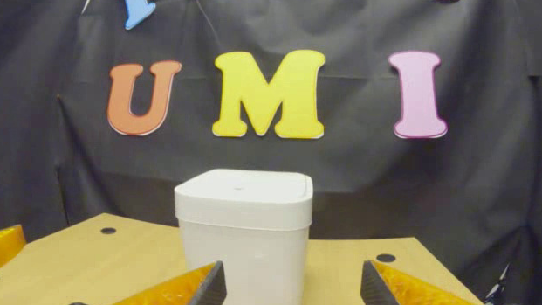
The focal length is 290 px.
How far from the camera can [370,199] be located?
0.775 meters

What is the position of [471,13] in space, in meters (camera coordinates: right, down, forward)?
(0.637, -0.513, 0.624)

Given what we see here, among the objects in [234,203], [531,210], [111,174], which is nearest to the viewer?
[234,203]

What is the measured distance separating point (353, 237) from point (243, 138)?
1.579 feet

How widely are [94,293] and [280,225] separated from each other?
0.475m

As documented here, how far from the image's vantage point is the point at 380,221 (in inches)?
30.74

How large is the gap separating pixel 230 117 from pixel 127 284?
61.0 centimetres

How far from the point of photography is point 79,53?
3.010ft

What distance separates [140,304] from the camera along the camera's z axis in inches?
3.75

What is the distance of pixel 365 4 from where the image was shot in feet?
2.486

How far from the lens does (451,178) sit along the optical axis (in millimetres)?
707

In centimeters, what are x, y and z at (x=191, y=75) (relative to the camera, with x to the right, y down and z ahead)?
(-26.8, -28.4, 87.4)

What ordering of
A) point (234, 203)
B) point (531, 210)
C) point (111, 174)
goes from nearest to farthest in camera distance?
point (234, 203) < point (531, 210) < point (111, 174)

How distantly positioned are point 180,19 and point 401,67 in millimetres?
783

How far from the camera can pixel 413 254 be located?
0.654 m

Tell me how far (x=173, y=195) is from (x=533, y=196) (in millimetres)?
1192

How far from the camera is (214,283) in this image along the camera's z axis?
0.132 meters

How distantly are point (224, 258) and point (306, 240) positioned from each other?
0.123 meters

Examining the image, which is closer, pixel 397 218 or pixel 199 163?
pixel 397 218

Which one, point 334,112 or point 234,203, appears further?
point 334,112

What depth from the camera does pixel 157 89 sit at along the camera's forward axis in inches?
34.87

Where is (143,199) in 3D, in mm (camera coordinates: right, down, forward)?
(-450, 187, 902)

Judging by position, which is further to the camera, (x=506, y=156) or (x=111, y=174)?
(x=111, y=174)
